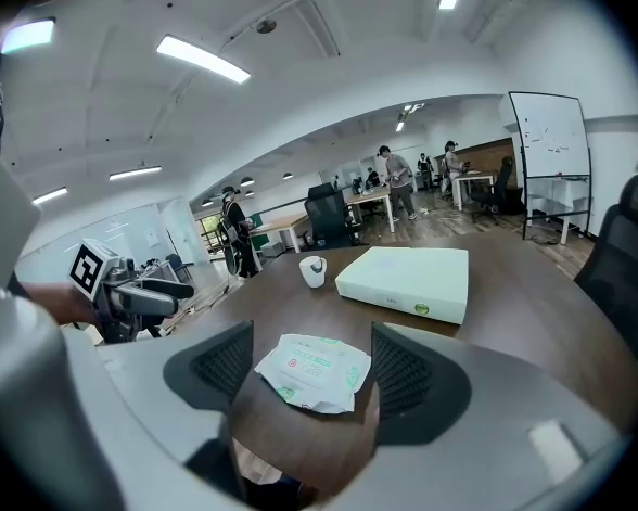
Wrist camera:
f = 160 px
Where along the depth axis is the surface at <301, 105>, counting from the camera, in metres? Looks like 2.35 m.
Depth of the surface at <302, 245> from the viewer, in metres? Roughly 2.58 m.
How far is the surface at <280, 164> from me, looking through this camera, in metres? Approximately 4.96 m.
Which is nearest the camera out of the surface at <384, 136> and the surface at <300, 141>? The closer one is the surface at <300, 141>.
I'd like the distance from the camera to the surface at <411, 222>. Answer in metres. About 3.24 m from the camera.
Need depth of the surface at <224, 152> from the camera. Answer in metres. It's about 3.25 m away.
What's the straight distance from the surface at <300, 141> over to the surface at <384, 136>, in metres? Around 3.37 m, point to point.
